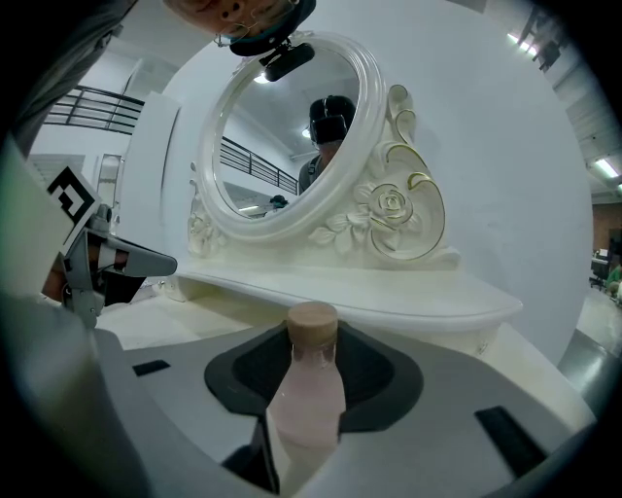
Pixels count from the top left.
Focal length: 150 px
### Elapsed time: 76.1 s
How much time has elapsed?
76.1 s

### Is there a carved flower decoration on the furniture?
Yes, there is.

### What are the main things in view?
Mirror, vanity table, bottle, gripper, railing

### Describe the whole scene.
A gripper holds a small pinkish bottle with a tan cap in front of a white vanity table. The table has an ornate mirror with carved, gold-trimmed decoration, and a person wearing dark headgear is reflected in it. Another gripper with a black-and-white marker is on the left, and the surroundings look like a large indoor space with a railing.

### Does pixel column 386, row 247 lie beyond 11 cm of the camera? Format: JSON
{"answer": true}

### Pick the nearer of pixel column 261, row 172 and the narrow raised shelf at column 389, row 297. Format: JSON
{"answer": "narrow raised shelf at column 389, row 297"}

### Need to know if pixel column 411, row 255 is further from the camera than pixel column 196, row 203. Format: JSON
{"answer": false}

